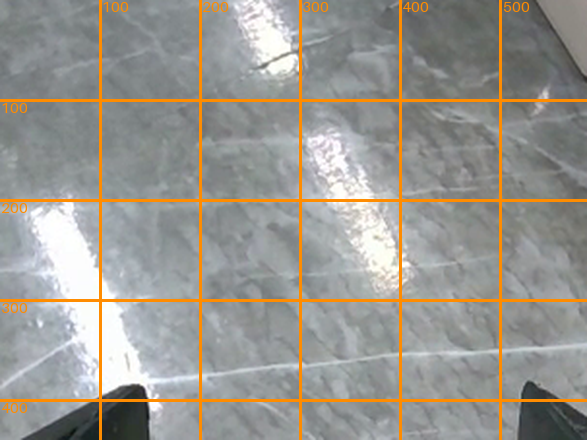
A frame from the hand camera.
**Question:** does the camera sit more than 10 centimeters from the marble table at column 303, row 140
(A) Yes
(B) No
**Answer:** (A)

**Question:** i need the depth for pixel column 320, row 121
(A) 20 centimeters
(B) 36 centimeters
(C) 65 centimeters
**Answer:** (B)

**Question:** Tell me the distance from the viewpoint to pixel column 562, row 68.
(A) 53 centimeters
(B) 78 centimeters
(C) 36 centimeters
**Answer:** (C)

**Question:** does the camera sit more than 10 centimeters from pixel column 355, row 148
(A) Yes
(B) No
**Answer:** (A)

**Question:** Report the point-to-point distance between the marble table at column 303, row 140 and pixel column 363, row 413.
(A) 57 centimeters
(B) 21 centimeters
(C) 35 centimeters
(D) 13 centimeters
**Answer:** (D)

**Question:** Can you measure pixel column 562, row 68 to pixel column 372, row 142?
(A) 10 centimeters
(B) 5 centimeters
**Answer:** (A)

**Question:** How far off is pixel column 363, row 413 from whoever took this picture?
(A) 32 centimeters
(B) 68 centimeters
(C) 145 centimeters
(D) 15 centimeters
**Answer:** (A)

